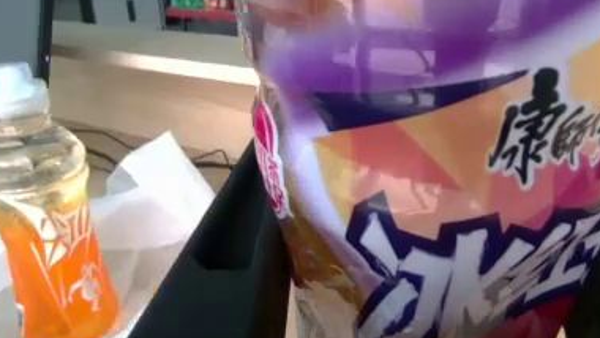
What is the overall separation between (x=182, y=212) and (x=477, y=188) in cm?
38.1

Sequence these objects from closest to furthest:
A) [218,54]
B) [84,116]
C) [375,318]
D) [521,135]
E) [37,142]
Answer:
[521,135], [375,318], [37,142], [218,54], [84,116]

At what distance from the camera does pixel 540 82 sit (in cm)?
5.7

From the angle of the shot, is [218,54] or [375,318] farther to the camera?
[218,54]

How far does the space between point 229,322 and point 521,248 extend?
4.2cm

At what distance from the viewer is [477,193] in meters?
0.065

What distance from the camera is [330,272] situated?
0.082 metres

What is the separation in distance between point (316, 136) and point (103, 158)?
789 mm

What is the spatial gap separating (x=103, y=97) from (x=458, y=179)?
2.958ft

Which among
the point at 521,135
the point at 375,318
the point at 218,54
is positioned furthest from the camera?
the point at 218,54

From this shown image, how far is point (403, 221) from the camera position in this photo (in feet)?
0.227

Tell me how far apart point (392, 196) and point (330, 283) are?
2.3cm

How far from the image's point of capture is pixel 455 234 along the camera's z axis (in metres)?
0.068

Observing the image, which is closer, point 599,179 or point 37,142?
point 599,179

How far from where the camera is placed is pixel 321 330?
0.095 meters

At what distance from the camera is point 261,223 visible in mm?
93

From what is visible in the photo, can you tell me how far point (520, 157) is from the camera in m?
0.062

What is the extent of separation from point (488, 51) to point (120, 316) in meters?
0.445

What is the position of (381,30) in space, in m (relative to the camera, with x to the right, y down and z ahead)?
(0.009, -0.016, 0.057)

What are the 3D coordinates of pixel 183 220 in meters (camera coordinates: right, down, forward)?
(-0.091, 0.041, 0.429)

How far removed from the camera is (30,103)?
0.361 meters

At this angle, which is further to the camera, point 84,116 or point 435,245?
point 84,116

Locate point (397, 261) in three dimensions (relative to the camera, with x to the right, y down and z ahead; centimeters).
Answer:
(1.4, 1.3, 7.3)
